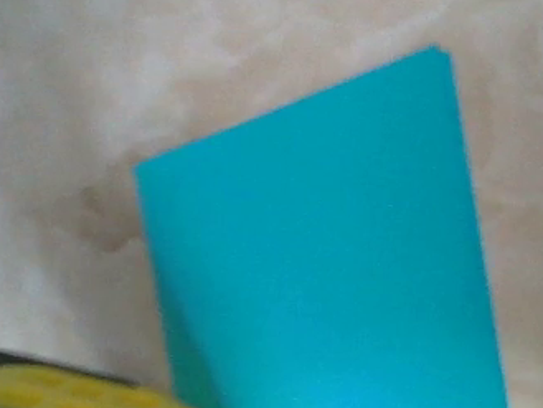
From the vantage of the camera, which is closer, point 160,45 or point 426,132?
point 426,132

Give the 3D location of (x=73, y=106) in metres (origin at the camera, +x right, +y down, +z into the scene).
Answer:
(-0.059, -0.029, 0.204)

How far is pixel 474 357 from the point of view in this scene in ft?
0.36

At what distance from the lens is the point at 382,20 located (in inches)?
4.74

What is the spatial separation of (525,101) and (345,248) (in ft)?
0.15

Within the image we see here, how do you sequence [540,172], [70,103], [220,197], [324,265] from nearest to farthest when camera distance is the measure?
[540,172], [324,265], [220,197], [70,103]

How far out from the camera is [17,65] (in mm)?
229

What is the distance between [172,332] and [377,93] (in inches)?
3.51

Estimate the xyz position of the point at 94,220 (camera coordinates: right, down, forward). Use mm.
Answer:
(-52, 5, 199)

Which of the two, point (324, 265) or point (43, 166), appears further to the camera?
point (43, 166)

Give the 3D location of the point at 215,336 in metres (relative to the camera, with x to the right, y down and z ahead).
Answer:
(-0.014, 0.033, 0.161)

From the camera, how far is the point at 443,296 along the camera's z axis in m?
0.11

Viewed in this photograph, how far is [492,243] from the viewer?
0.349 ft

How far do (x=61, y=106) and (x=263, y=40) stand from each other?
9.1 centimetres

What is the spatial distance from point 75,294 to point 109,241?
29mm

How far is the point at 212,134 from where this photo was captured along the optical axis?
157 mm

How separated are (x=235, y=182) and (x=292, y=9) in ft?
0.13

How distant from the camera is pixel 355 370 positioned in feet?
0.42

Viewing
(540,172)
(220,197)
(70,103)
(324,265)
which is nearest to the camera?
(540,172)

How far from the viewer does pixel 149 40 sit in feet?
0.57

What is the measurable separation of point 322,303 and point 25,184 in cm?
13.7

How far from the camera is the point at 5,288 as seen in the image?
0.25 metres

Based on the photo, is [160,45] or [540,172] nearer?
[540,172]
